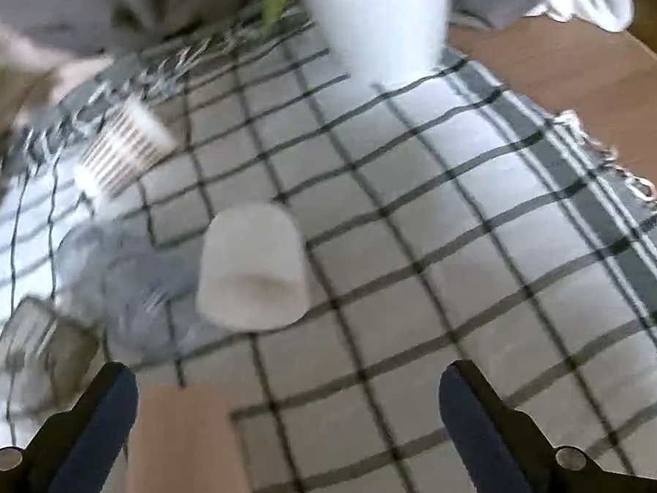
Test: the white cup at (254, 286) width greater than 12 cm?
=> No.
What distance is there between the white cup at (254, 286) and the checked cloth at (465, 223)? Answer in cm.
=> I get 15.0 cm.
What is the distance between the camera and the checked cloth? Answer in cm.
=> 29.0 cm.
